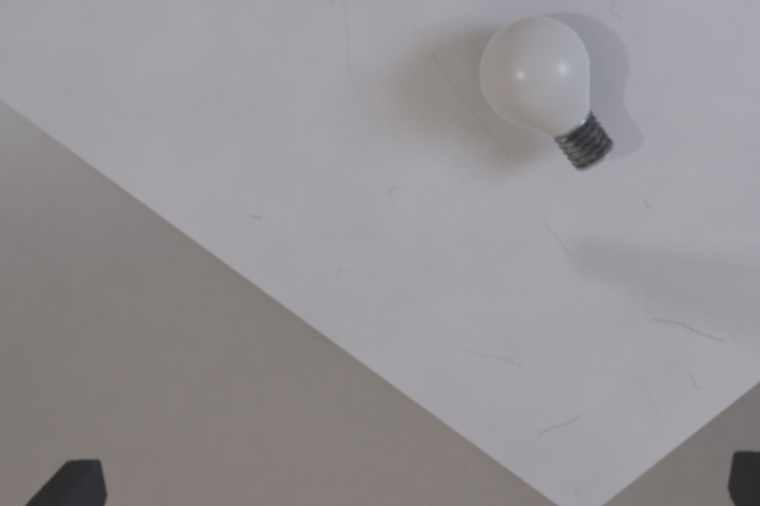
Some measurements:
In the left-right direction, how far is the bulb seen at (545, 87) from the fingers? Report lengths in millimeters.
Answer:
Should be 35 millimeters to the right.
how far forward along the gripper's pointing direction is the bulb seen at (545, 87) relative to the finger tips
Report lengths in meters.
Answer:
0.109 meters along the approach axis.
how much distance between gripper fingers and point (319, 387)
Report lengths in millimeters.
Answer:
170 millimeters.
